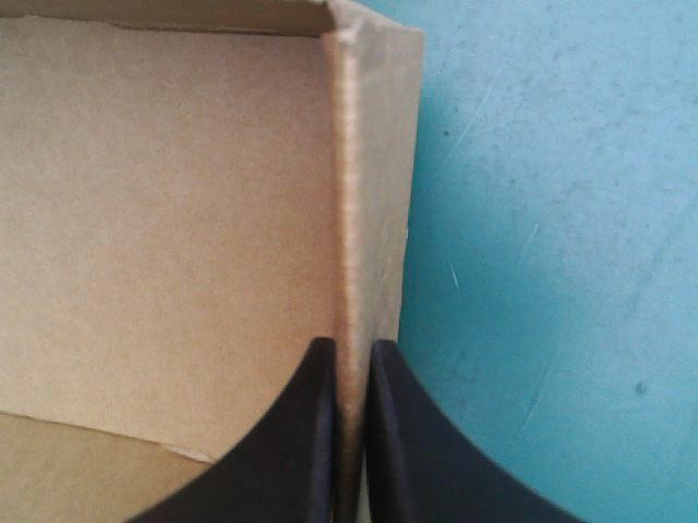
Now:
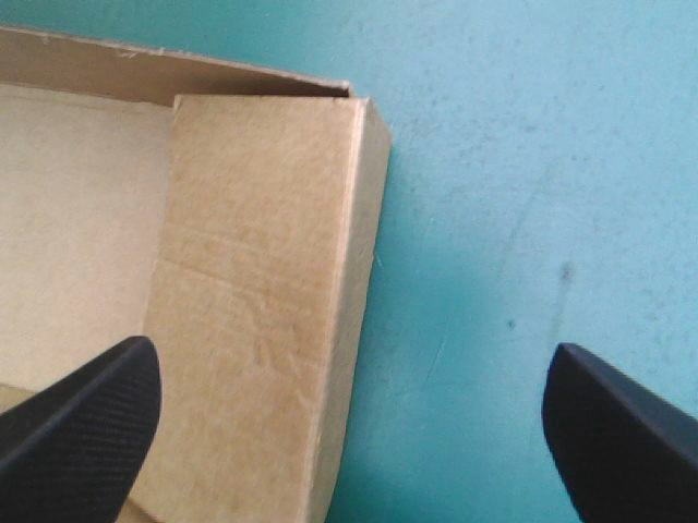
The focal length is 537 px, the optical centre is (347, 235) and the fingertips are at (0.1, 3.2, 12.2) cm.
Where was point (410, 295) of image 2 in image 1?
[494, 333]
